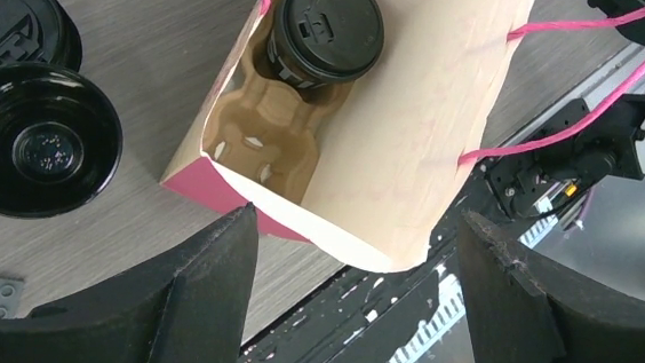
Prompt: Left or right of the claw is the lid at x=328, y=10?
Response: Left

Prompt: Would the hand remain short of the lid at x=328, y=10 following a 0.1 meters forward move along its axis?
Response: Yep

